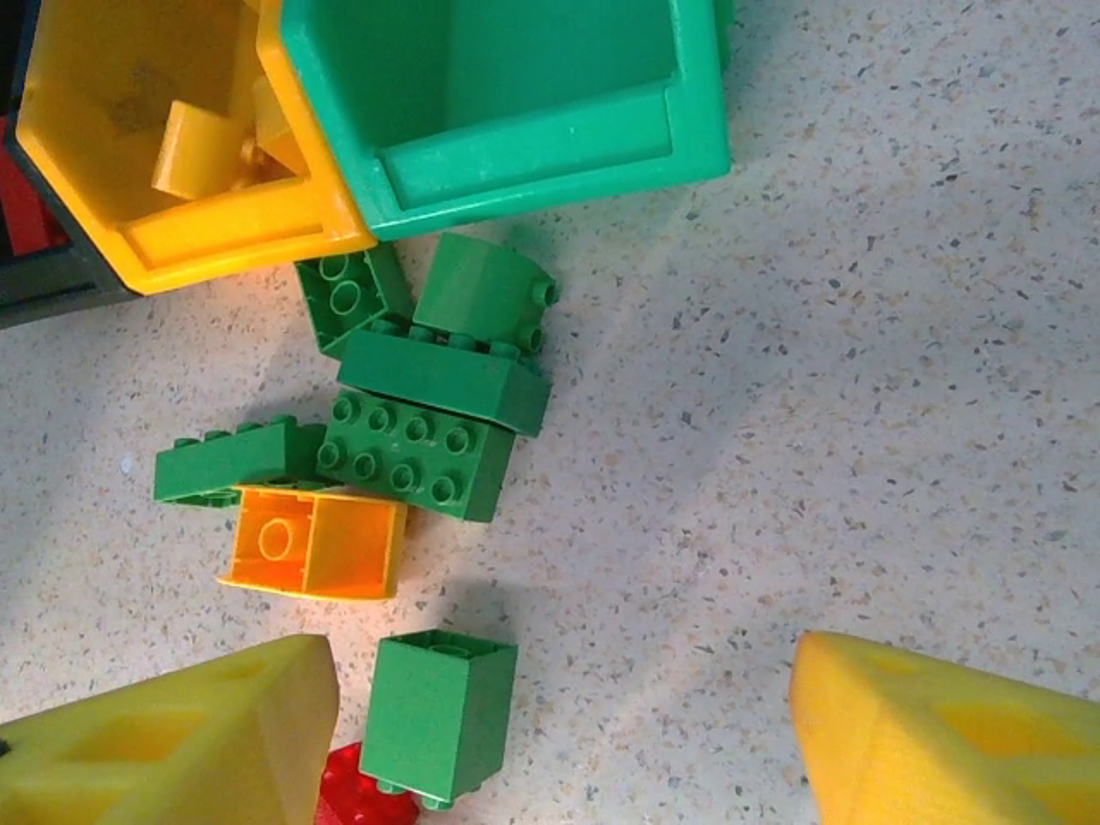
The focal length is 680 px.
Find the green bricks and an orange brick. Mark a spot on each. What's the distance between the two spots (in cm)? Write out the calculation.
Green bricks: at (430, 413), depth ~ 22.2 cm
Orange brick: at (315, 542), depth ~ 20.3 cm
Offset in the image plane ~ 5.0 cm
Depth offset = 22.2 - 20.3 = 1.9 cm
Distance = sqrt(offset in the image plane**2 + depth offset**2) = sqrt(5.0**2 + 1.9**2) = 5.3 cm
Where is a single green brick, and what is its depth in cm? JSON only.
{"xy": [439, 714], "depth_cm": 18.8}
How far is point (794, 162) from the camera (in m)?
0.21
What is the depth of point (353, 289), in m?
0.25
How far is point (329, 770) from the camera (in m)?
0.20
